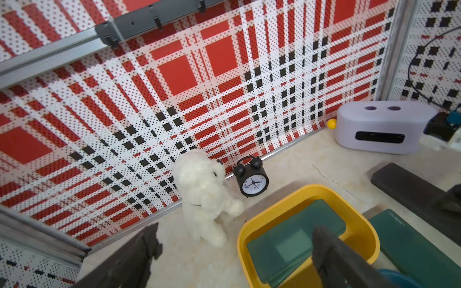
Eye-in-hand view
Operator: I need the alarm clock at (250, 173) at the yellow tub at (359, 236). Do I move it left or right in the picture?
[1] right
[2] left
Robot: 1
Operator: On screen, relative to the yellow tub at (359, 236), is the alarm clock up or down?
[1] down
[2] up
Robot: 2
